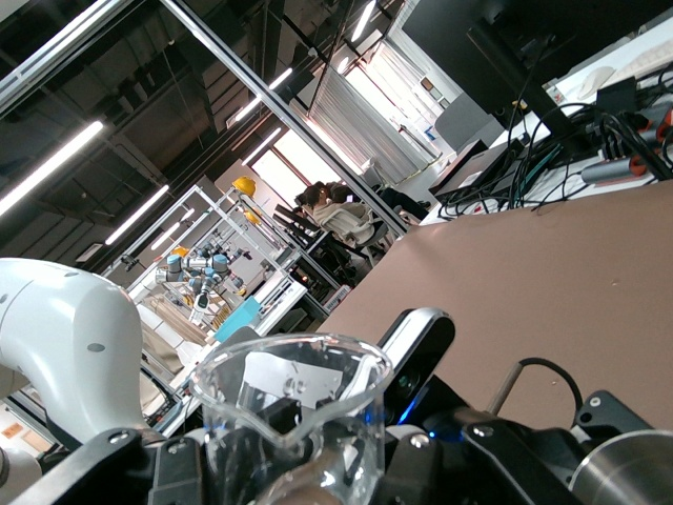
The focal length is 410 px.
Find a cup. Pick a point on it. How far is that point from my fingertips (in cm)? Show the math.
Where the fingertips would meet: pixel (312, 402), depth: about 16.4 cm
Cup: pixel (292, 402), depth: about 11.5 cm
Forward = object depth - fingertip depth = 11.5 - 16.4 = -4.9 cm
Right of the fingertips: about -0.2 cm
Down from the fingertips: about -1.8 cm
Distance = sqrt(forward^2 + right^2 + down^2) = sqrt((-4.9)^2 + (-0.2)^2 + (-1.8)^2) = 5.2 cm
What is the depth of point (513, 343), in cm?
51.4
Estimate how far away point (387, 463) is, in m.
0.110
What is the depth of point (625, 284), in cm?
44.2
